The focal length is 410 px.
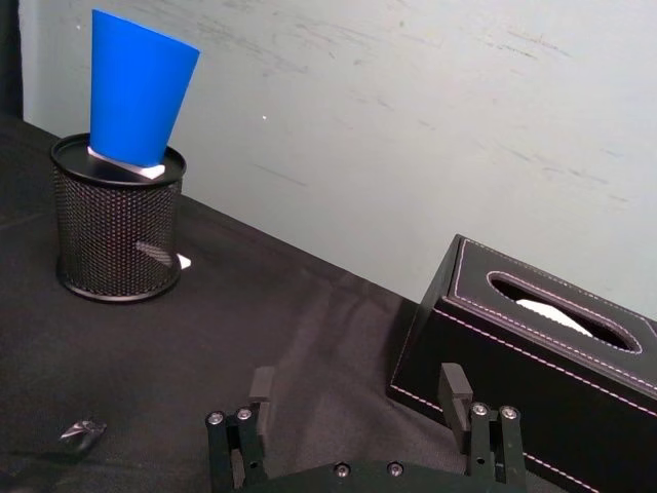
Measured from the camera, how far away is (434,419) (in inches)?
11.30

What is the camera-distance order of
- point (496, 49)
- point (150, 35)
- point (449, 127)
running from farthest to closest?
point (449, 127) → point (496, 49) → point (150, 35)

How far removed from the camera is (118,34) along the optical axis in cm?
22.5

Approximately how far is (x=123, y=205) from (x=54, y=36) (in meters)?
0.768

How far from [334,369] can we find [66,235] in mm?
209

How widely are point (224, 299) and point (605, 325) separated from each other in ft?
0.973

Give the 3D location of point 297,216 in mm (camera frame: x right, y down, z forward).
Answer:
(-58, -59, 769)

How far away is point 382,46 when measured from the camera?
61.1 centimetres

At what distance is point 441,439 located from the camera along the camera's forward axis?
0.902ft

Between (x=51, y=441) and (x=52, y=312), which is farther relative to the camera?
(x=52, y=312)

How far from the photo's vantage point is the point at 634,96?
54.1 cm

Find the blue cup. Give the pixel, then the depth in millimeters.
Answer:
(136, 87), 237 millimeters

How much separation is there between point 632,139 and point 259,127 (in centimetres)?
57.6

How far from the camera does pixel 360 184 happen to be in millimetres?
706

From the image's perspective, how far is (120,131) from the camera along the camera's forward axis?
248 mm

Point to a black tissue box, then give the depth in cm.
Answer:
[533, 349], 24.3 cm

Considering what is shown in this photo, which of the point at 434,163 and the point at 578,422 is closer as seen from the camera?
the point at 578,422

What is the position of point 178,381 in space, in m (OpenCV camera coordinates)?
(-0.093, 0.084, 0.252)

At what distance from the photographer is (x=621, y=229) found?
1.994ft
